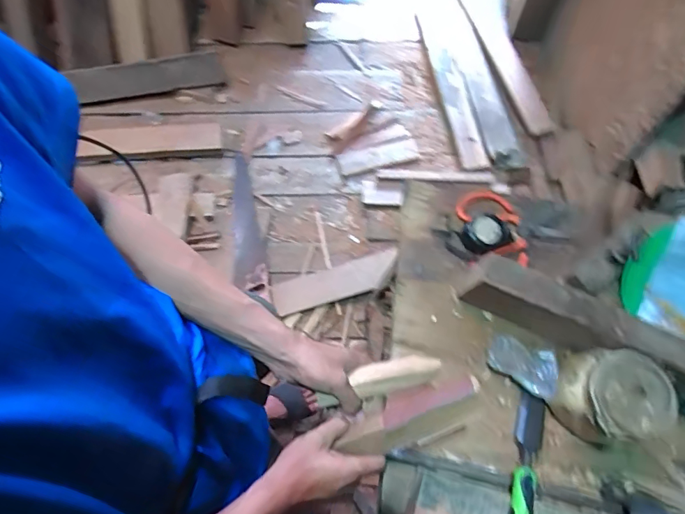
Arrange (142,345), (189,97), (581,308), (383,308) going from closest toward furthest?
1. (142,345)
2. (581,308)
3. (383,308)
4. (189,97)

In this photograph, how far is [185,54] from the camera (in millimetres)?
1786

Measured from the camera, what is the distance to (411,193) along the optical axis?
75.1 centimetres

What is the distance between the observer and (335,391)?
510 millimetres

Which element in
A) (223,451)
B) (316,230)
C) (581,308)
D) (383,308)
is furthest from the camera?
(316,230)

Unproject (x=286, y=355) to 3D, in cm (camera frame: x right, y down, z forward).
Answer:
(-5.9, 10.4, 50.2)

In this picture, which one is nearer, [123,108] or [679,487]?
[679,487]

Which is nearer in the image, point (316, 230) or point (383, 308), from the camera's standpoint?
point (383, 308)

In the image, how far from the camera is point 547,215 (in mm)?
755

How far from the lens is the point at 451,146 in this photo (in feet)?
5.56

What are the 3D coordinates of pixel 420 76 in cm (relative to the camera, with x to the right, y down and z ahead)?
(29.0, -67.3, 177.2)

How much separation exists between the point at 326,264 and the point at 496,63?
36.38 inches

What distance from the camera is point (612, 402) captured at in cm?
57.4

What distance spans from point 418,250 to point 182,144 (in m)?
1.27

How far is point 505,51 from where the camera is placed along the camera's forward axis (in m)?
1.68

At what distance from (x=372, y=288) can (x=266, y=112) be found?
793mm

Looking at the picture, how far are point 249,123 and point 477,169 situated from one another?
84.1 cm

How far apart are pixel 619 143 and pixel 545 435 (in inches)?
37.57

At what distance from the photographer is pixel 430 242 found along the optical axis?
2.424 feet

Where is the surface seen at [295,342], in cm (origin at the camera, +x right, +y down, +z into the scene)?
(-5.1, 9.2, 51.0)

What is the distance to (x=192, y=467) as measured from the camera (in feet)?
1.42

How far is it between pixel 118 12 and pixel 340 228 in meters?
1.06

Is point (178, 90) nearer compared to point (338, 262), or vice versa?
point (338, 262)
